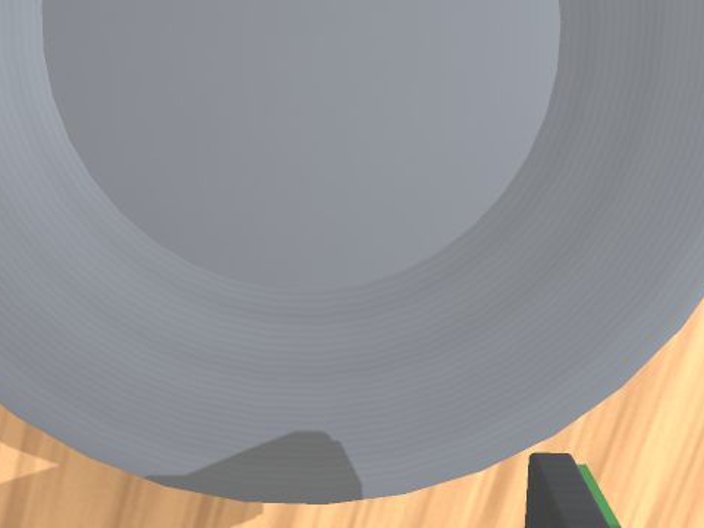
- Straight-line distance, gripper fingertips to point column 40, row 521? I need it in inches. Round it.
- approximately 3 inches
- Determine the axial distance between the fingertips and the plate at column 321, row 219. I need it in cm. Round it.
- approximately 5 centimetres
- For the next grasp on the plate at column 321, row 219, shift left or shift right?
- right
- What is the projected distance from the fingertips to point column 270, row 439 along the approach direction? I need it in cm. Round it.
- approximately 3 centimetres
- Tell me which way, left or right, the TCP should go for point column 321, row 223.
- right
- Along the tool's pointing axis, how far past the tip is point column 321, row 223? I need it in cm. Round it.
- approximately 5 centimetres
